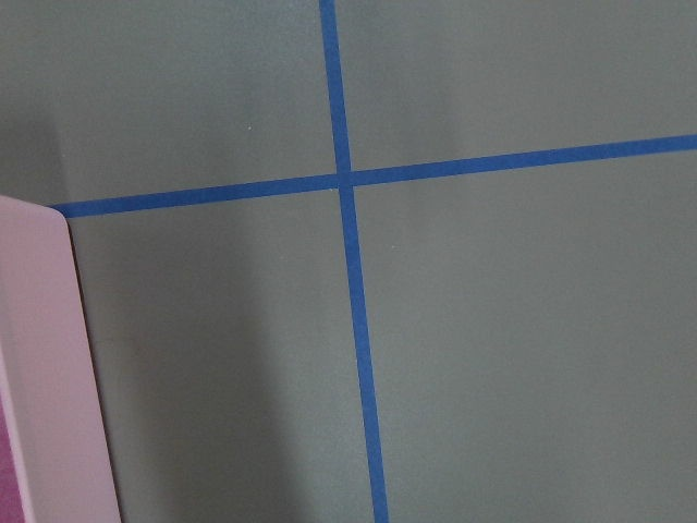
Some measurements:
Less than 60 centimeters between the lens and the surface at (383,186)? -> yes
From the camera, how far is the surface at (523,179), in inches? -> around 13.6 inches
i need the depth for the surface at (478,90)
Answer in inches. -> around 13.4 inches
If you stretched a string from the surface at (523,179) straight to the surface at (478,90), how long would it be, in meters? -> around 0.067 meters
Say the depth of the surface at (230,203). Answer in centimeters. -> around 34.1 centimeters
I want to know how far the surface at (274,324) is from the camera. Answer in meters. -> around 0.347 meters
